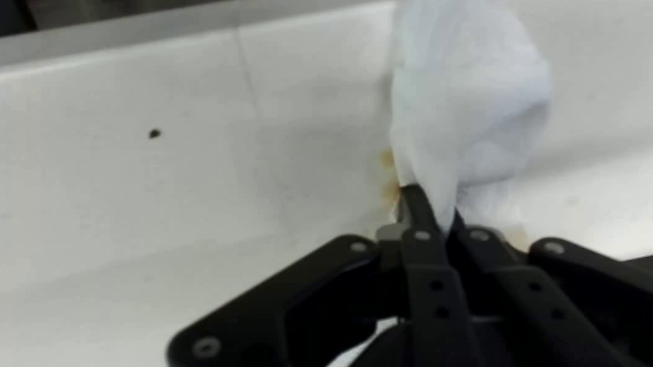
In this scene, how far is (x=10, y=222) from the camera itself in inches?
6.01

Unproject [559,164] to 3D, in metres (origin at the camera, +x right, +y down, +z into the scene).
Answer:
(0.091, -0.007, 0.174)

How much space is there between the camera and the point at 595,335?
0.263ft

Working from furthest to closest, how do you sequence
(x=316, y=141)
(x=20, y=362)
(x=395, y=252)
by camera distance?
(x=20, y=362), (x=316, y=141), (x=395, y=252)

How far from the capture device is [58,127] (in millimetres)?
137

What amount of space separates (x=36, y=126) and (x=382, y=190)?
113mm

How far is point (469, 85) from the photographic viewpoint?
0.469 ft

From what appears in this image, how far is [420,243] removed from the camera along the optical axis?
0.401ft

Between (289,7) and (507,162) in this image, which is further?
(507,162)

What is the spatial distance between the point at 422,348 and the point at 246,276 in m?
0.116

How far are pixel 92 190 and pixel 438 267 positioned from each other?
0.113 m

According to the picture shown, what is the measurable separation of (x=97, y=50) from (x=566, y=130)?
0.159 m

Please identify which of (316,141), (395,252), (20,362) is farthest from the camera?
(20,362)

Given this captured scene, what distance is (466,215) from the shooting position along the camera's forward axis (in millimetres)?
166

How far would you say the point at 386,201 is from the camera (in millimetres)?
172

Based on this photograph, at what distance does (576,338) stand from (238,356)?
6.1 cm

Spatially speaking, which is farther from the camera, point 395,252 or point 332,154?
point 332,154

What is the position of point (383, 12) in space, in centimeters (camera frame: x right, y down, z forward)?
(1.7, -5.1, 13.3)

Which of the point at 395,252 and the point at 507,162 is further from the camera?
the point at 507,162

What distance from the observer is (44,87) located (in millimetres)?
130

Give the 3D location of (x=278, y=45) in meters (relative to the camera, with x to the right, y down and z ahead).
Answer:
(-0.014, -0.041, 0.134)

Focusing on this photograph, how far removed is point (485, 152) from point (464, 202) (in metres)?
0.020

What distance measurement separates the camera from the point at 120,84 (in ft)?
0.437
